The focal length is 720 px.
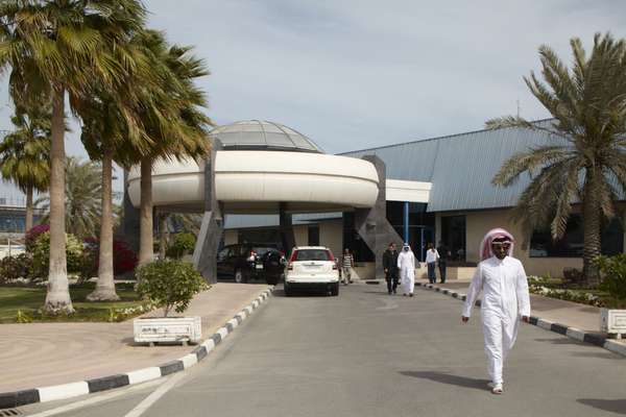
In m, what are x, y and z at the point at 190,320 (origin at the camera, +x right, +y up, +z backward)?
(-1.99, -1.82, -11.72)

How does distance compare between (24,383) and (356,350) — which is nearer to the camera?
(24,383)

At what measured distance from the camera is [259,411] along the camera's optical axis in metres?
6.86

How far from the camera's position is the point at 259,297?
2278 cm

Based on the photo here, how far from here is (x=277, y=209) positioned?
1721 inches

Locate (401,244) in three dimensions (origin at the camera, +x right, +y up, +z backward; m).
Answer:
(4.60, -1.88, -37.75)

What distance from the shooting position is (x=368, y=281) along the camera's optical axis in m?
36.4

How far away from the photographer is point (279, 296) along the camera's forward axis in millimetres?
25562

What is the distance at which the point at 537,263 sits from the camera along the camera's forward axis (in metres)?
37.2

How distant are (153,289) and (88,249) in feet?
55.4

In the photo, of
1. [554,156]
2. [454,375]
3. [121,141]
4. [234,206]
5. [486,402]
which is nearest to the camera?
[486,402]

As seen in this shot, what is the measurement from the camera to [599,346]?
12.1 metres

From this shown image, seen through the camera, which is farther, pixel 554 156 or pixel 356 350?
pixel 554 156

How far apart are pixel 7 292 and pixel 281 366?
20291mm

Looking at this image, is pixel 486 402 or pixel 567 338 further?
pixel 567 338

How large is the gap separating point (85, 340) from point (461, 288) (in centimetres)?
1872

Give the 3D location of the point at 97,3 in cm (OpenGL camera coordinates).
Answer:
(-492, 468, -1652)

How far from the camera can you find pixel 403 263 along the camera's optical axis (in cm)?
2575

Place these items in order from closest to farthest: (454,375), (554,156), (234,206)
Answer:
(454,375), (554,156), (234,206)

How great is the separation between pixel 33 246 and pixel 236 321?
18.7 metres

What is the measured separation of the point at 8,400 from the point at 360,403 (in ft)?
11.8

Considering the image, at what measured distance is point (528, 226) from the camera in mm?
26219

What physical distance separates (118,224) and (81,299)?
41704 millimetres
